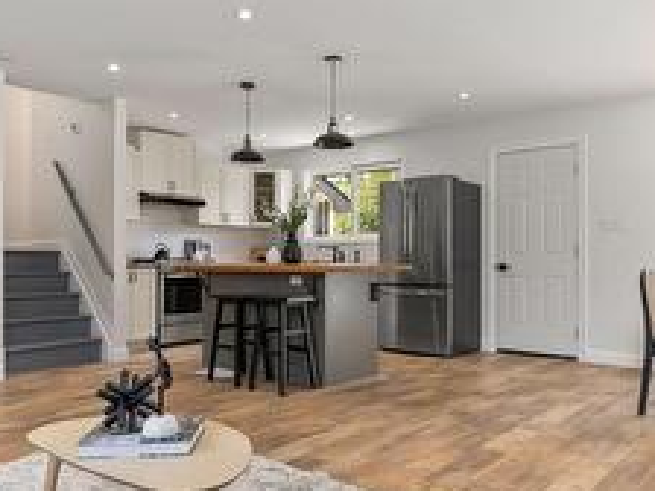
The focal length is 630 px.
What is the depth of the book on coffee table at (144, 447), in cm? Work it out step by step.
Edge pixels: (78, 447), (201, 434)
Actual size ≈ 35.8 cm
Size in pixels = √((201 − 78)² + (447 − 434)²) = 124 px
Depth = focal length × actual size ÷ size in pixels = 630 × 35.8 ÷ 124 = 181.9 cm
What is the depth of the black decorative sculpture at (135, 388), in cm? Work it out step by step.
Edge pixels: (103, 428), (170, 364)
Actual size ≈ 29.2 cm
Size in pixels = √((170 − 103)² + (428 − 364)²) = 93 px
Depth = focal length × actual size ÷ size in pixels = 630 × 29.2 ÷ 93 = 197.8 cm
